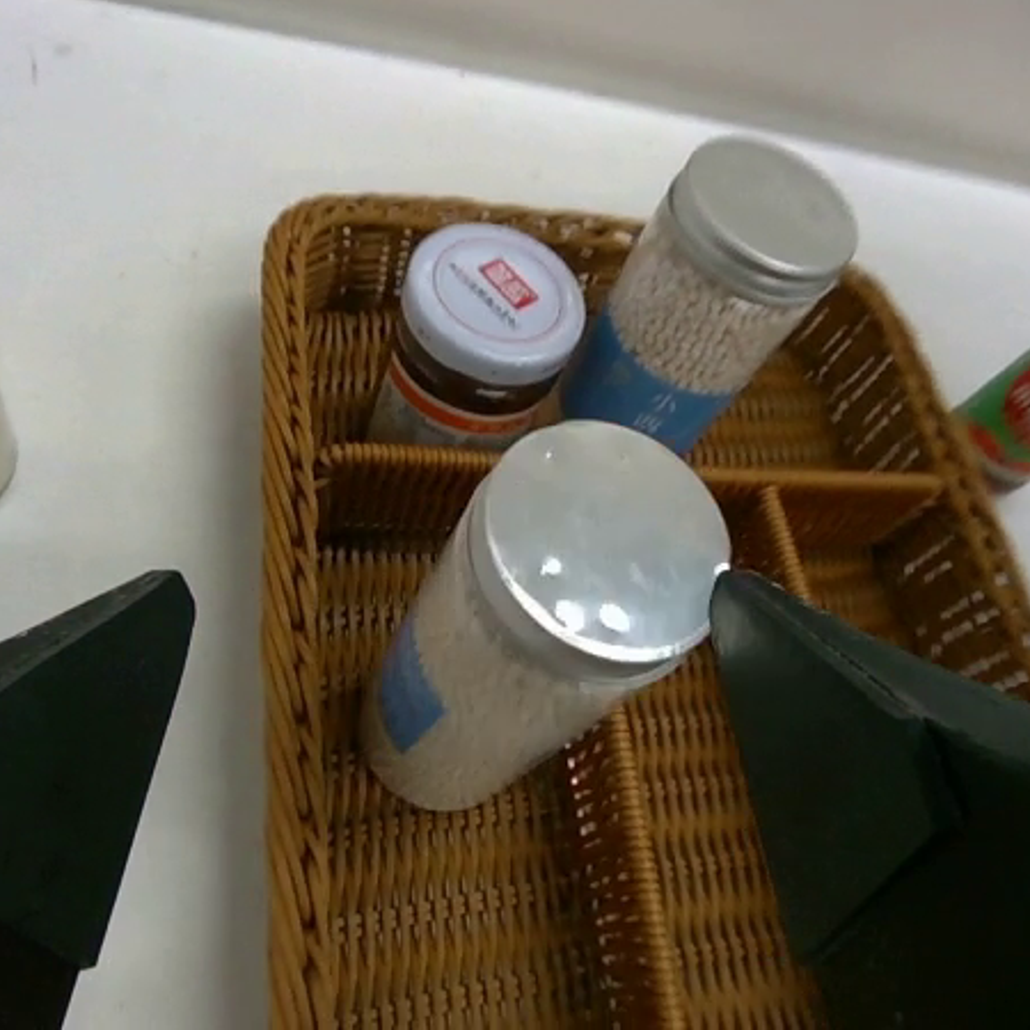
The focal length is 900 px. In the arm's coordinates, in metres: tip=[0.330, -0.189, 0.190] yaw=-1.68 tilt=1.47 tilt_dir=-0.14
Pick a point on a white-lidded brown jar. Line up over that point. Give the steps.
White-lidded brown jar: at (488, 307)
Spot straight below the gripper: (329, 782)
Error right in the image ≈ 0.031 m
Error up in the image ≈ 0.141 m
Image right, in the arm's axes = (cos(yaw), sin(yaw)) = (cos(-1.68), sin(-1.68)) = (-0.109, -0.994)
Image up, in the arm's axes = (-sin(yaw), cos(yaw)) = (0.994, -0.109)
Move = error right * image right + error up * image up = 0.031 * (-0.109, -0.994) + 0.141 * (0.994, -0.109) = (0.137, -0.046) m
Goal = tip + move = (0.330, -0.189) + (0.137, -0.046) = (0.467, -0.235) m
Length of the move = sqrt(0.137^2 + (-0.046)^2) = 0.145 m
Lined up before the move (within 0.02 m)? 0.145 >= 0.02, so no
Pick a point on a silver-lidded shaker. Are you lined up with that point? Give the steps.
Silver-lidded shaker: at (733, 230)
Spot straight below the gripper: (329, 782)
Error right in the image ≈ 0.087 m
Error up in the image ≈ 0.136 m
Image right, in the arm's axes = (cos(yaw), sin(yaw)) = (cos(-1.68), sin(-1.68)) = (-0.109, -0.994)
Image up, in the arm's axes = (-sin(yaw), cos(yaw)) = (0.994, -0.109)
Move = error right * image right + error up * image up = 0.087 * (-0.109, -0.994) + 0.136 * (0.994, -0.109) = (0.126, -0.101) m
Goal = tip + move = (0.330, -0.189) + (0.126, -0.101) = (0.456, -0.290) m
Length of the move = sqrt(0.126^2 + (-0.101)^2) = 0.161 m
Lined up (within 0.02 m)? 0.161 >= 0.02, so no
